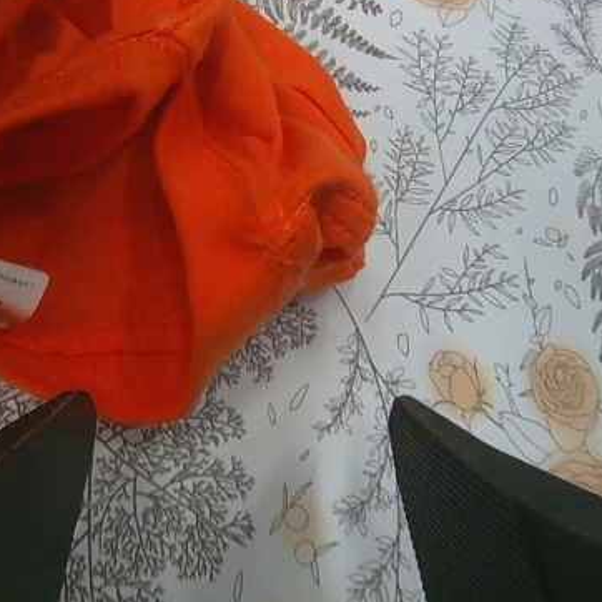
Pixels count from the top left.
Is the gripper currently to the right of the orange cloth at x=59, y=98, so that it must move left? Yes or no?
yes
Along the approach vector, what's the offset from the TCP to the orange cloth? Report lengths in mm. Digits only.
47
